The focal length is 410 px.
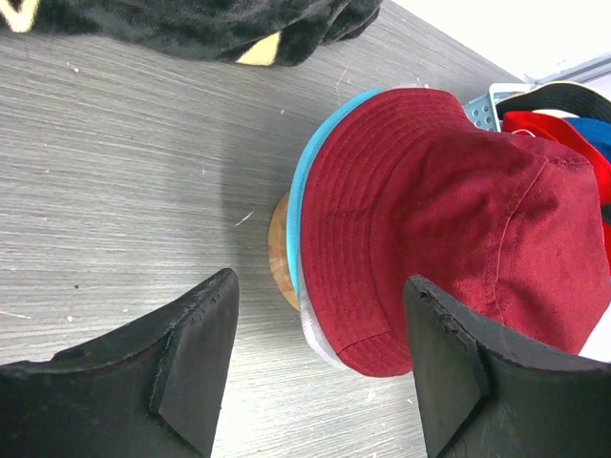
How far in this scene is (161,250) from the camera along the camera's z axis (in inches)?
13.49

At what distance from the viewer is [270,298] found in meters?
0.395

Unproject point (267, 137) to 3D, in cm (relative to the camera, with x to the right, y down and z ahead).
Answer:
(-3.7, -9.1, 41.5)

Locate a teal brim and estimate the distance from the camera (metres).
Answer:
(294, 210), 0.294 metres

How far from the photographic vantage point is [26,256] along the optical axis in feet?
0.952

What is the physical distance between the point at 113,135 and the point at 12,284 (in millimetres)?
130

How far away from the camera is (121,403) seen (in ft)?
0.214

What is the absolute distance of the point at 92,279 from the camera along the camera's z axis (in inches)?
12.26

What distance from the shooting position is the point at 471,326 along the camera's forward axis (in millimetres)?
90

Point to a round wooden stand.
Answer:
[278, 253]

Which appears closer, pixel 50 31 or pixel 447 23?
pixel 50 31

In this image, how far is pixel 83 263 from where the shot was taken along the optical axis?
0.309 m

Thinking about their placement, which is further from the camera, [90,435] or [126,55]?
[126,55]

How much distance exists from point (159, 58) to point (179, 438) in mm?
346

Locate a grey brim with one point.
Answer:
[317,333]

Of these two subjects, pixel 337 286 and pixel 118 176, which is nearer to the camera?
pixel 337 286

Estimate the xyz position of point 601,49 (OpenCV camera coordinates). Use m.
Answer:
(0.540, -0.328, 0.719)

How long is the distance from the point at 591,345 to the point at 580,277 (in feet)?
2.162

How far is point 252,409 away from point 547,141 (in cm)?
31.8

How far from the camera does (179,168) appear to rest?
0.360 m
